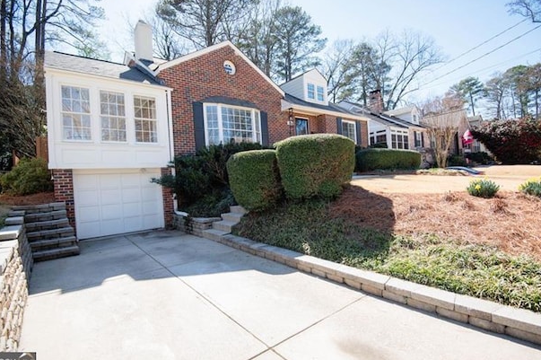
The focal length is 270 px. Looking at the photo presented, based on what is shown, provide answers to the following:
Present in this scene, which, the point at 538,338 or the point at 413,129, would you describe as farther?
the point at 413,129

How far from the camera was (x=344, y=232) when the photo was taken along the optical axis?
184 inches

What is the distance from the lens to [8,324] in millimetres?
2376

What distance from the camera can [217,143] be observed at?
9.73 m

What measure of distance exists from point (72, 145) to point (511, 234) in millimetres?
9263

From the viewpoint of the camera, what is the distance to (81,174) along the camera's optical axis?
7382 millimetres

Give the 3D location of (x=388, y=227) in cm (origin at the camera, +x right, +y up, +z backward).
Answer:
(192, -77, -438)

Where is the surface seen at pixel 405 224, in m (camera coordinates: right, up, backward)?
(2.17, -0.72, -4.33)

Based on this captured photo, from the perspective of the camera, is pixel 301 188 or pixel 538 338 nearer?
pixel 538 338

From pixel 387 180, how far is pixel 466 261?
5754mm

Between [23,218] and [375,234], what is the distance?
7190 millimetres

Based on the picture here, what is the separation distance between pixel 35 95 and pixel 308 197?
14177 millimetres

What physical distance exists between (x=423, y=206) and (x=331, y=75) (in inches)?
1001

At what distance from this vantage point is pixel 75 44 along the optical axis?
16823 mm

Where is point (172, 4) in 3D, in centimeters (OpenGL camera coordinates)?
(-618, 1104, -1683)

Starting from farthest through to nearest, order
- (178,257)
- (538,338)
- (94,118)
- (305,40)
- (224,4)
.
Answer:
(305,40) > (224,4) > (94,118) > (178,257) > (538,338)

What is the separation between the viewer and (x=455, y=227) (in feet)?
12.8

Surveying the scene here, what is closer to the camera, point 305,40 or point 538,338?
point 538,338

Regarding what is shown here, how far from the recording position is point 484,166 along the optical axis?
60.7 feet

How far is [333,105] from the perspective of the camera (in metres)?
16.7

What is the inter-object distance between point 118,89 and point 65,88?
129cm

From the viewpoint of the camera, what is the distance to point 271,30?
20.6 m

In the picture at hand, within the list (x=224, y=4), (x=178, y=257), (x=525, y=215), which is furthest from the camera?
(x=224, y=4)
